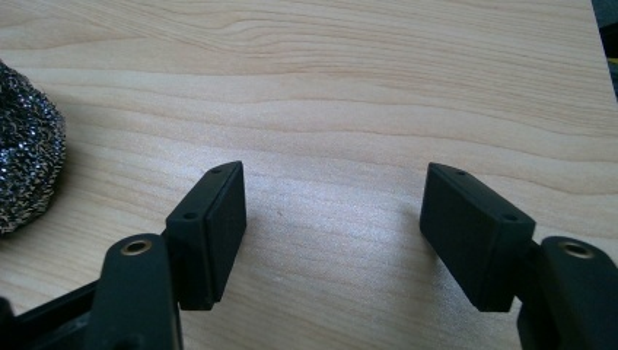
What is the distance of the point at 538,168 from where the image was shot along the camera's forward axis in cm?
11.9

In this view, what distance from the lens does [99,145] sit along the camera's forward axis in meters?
0.122

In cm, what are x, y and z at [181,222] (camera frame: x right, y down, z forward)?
(-2.5, 1.0, 6.3)

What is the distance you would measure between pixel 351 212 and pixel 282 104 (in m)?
0.055

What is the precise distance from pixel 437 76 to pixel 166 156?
0.119 m

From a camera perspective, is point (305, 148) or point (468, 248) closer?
point (468, 248)

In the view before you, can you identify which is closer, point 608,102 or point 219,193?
point 219,193

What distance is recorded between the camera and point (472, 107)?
13.3 cm

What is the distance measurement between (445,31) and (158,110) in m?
0.140

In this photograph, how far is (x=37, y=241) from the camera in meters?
0.104

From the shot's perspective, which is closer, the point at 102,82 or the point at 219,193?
the point at 219,193

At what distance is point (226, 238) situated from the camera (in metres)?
0.076

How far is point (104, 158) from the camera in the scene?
11.9 centimetres

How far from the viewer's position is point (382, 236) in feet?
0.346

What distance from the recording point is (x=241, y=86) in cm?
13.7

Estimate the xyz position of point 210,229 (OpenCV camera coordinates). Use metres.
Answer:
(-0.020, 0.011, 0.066)

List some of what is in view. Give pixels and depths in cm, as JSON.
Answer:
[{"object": "ball", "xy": [25, 146], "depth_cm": 9.4}]

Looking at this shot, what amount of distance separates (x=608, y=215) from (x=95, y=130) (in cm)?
19.3
